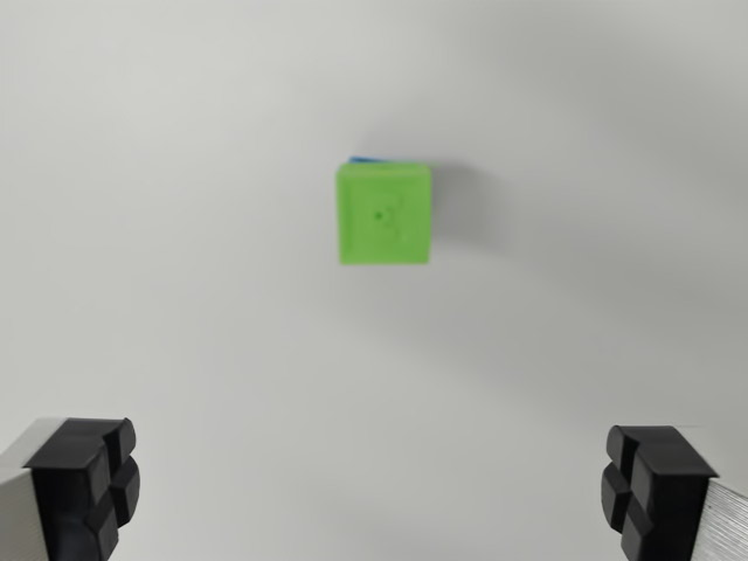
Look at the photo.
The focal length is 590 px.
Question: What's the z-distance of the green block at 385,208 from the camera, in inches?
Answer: 13.6 inches.

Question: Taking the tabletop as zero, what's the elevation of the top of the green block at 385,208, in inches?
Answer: 4.2 inches.

